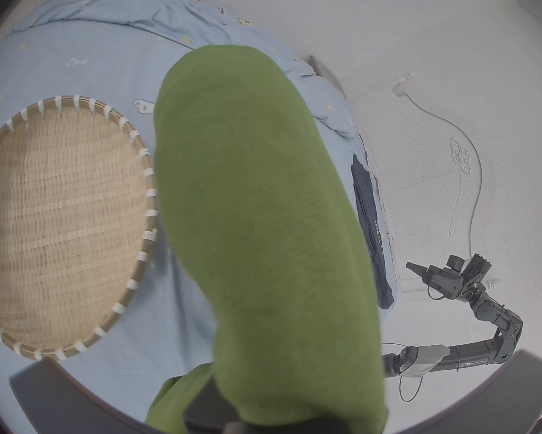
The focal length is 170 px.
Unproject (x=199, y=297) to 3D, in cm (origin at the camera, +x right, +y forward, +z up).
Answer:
(-10.4, 22.5, -11.4)

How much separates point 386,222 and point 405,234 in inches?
5.22

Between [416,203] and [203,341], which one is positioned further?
[416,203]

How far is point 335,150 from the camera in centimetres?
69.4

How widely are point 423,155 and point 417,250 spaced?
563 millimetres

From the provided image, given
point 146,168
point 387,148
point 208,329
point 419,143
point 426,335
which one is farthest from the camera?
point 387,148

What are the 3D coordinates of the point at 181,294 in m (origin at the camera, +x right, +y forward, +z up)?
(-0.125, 0.211, -0.105)

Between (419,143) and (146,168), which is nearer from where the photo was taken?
(146,168)

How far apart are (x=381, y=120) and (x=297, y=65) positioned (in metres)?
0.775

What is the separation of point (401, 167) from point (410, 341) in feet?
3.479

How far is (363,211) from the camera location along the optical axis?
69.3 centimetres

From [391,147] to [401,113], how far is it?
10.39 inches

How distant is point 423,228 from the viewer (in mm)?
745

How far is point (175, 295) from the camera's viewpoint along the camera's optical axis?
0.205m

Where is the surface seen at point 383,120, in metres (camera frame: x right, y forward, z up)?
(0.766, 0.957, 0.683)

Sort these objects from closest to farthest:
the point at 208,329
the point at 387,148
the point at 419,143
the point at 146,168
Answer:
the point at 146,168 → the point at 208,329 → the point at 419,143 → the point at 387,148

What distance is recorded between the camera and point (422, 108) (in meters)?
0.738

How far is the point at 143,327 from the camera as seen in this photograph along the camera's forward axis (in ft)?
0.544

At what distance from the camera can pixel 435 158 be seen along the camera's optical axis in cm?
69.8

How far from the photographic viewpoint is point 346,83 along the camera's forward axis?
1.284 meters

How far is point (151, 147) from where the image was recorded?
0.769 feet

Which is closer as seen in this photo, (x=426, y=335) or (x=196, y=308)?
(x=196, y=308)

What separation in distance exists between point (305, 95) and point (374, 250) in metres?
0.692
